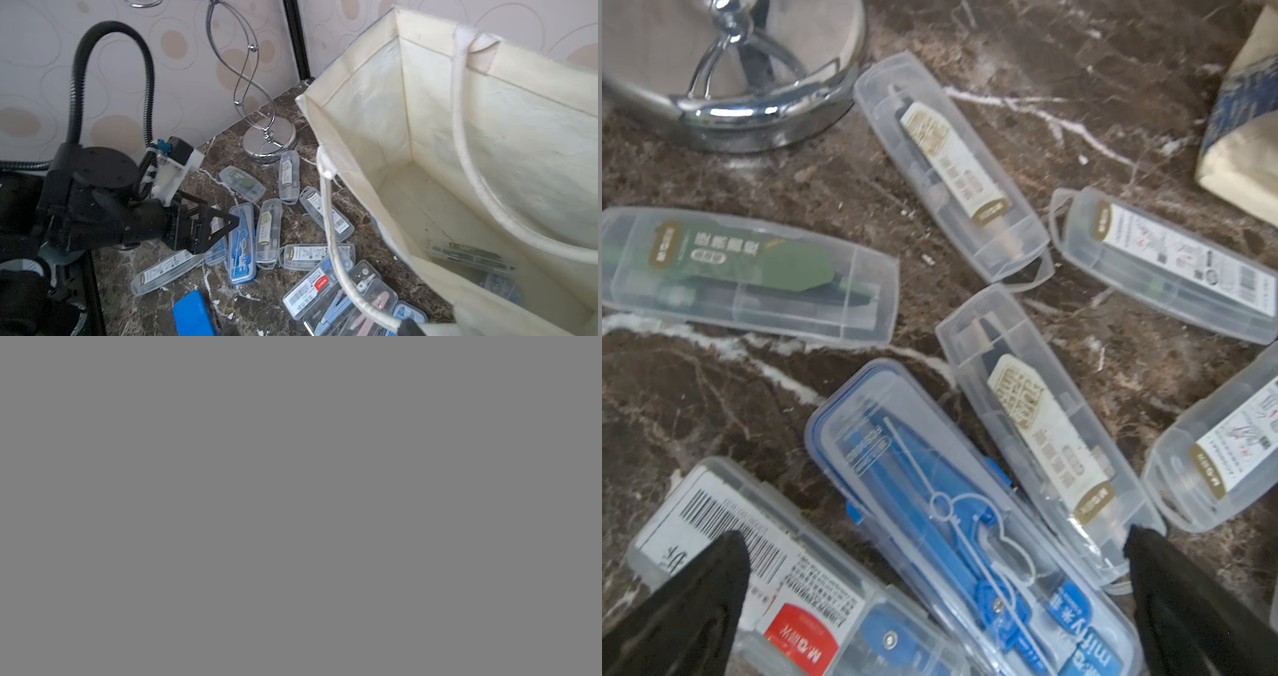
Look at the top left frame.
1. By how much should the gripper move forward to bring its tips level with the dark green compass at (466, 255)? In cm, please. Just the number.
24.4
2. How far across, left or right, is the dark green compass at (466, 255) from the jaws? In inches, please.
right by 9.0
